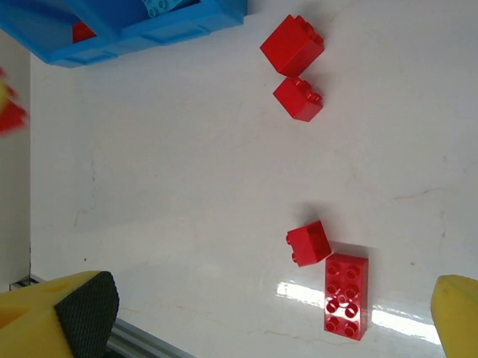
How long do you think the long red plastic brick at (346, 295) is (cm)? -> 6.5
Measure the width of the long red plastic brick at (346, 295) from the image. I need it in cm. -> 3.4
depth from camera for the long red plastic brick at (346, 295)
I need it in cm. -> 26.8
